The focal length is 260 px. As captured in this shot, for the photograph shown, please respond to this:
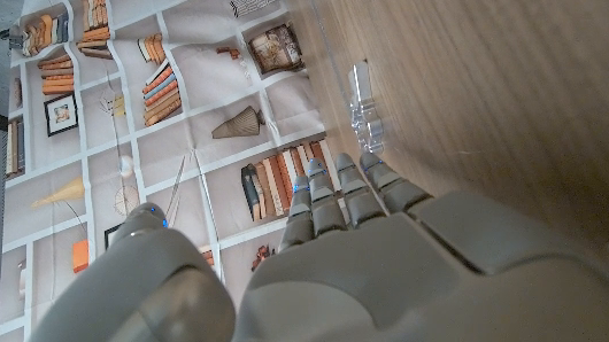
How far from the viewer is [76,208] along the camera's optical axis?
0.611 m

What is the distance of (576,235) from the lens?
0.088 metres

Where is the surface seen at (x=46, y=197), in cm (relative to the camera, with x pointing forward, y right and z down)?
(62.5, -66.1, 6.4)

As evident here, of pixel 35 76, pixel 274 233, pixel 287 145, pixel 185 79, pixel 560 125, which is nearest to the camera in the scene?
pixel 560 125

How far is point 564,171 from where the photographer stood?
0.280ft

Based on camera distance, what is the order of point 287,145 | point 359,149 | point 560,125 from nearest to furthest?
1. point 560,125
2. point 359,149
3. point 287,145

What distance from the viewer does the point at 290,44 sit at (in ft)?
2.198

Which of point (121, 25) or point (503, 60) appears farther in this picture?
point (121, 25)

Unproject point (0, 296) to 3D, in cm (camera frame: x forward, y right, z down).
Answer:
(56.9, -71.3, 27.1)

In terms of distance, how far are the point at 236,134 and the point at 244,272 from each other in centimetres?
29.5

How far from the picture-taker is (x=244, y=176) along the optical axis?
594 millimetres

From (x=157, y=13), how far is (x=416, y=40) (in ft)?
2.826

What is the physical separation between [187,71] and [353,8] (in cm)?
58.1

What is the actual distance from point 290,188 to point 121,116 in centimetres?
50.0

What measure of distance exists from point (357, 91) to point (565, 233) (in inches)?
6.89

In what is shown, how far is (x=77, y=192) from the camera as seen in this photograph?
62.2cm

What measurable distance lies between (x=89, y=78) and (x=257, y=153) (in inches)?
22.03

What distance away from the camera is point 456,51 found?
0.118 metres

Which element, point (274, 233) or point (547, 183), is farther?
point (274, 233)

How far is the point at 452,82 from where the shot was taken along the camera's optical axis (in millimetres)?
127

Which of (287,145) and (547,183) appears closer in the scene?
(547,183)

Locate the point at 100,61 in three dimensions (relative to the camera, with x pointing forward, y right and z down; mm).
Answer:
(720, -597, -295)

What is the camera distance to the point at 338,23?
0.281m
